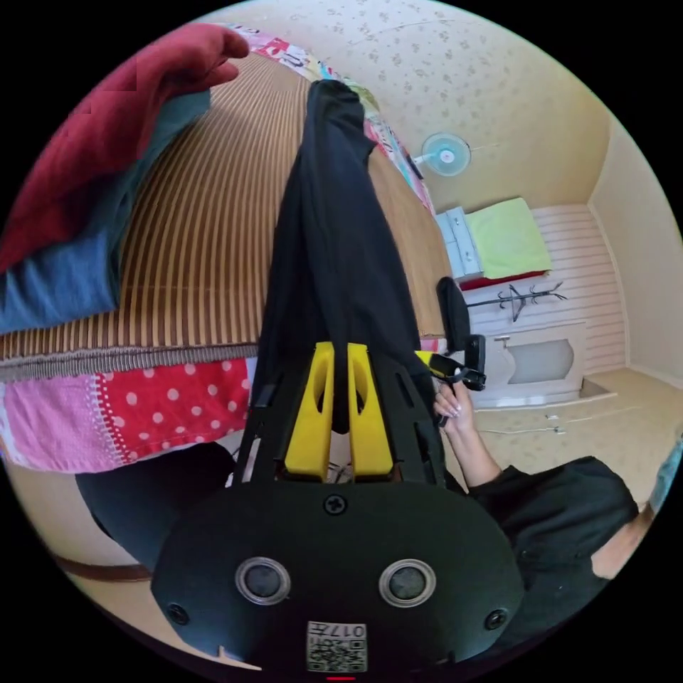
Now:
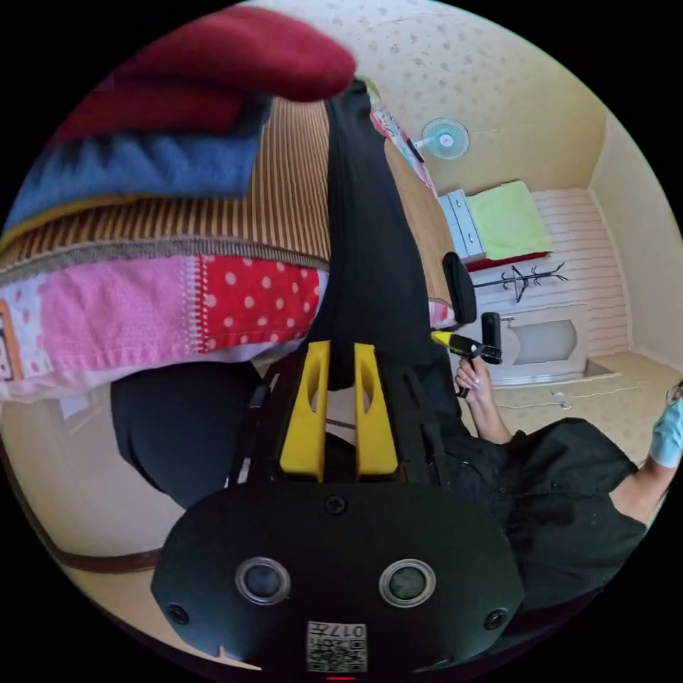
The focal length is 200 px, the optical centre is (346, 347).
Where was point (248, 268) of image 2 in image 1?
[150, 380]
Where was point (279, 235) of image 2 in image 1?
[188, 327]
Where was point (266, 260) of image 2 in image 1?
[170, 366]
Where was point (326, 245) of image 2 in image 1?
[261, 317]
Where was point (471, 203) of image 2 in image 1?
[470, 221]
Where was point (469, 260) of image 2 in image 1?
[466, 278]
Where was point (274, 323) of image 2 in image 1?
[194, 428]
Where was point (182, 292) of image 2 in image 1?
[92, 418]
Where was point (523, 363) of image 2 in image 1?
[517, 383]
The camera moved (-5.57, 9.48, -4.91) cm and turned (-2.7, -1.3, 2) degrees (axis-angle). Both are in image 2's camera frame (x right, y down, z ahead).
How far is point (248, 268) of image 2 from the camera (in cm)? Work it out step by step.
Match in image 1: (150, 380)
Lens distortion: too large to triangulate
Depth ≈ 15.8 cm
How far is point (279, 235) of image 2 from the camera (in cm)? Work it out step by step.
Match in image 1: (188, 327)
Lens distortion: too large to triangulate
Depth ≈ 18.0 cm
